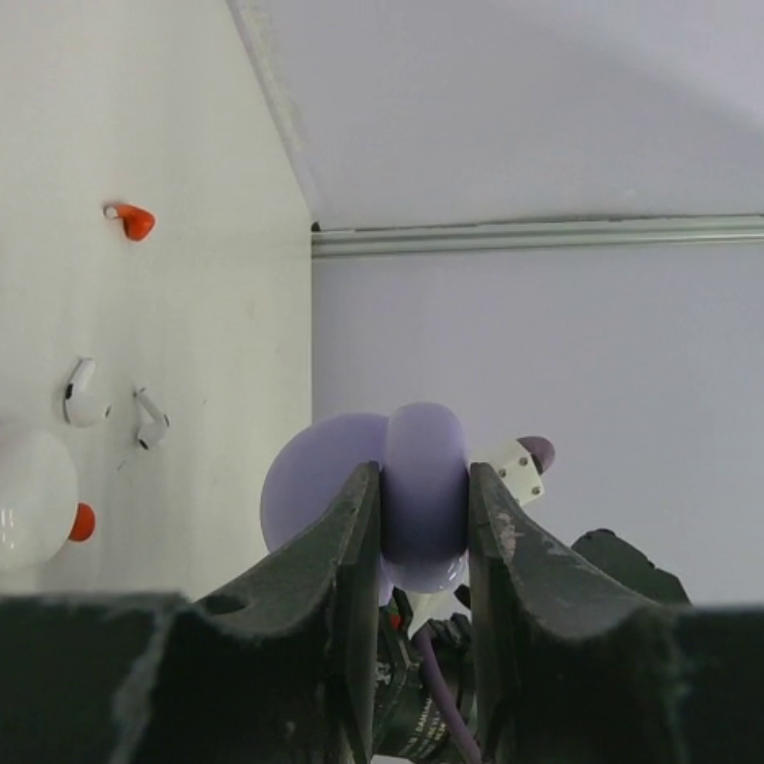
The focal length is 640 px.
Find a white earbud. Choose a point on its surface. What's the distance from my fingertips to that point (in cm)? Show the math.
Where the fingertips would meet: pixel (424, 474), depth ≈ 14.9 cm
White earbud: pixel (87, 409), depth ≈ 26.3 cm
Ahead = object depth − fingertip depth = 26.3 − 14.9 = 11.4 cm
Right of the fingertips ≈ -14.1 cm
Down from the fingertips ≈ -1.2 cm
Distance = √(ahead² + right² + down²) = √(11.4² + (-14.1)² + (-1.2)²) = 18.2 cm
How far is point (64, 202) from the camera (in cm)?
26.8
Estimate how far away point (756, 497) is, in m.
0.874
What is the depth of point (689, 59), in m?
0.623
